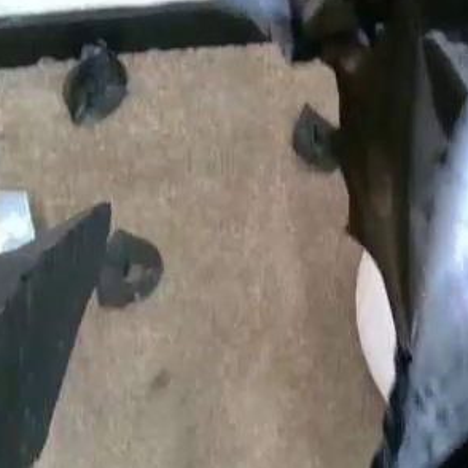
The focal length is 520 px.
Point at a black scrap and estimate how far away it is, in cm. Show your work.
Pixel: (97, 80)
Edge pixels: (64, 94), (125, 71)
Span in the image = sqrt((125 - 64)^2 + (94 - 71)^2) = 65 px
True span: about 6.9 cm
Distance = focal length * true span / span in the image = 520 * 6.9 / 65 = 55.2 cm
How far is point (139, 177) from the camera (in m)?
0.546
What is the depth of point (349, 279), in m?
0.525
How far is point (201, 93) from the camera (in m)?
0.594
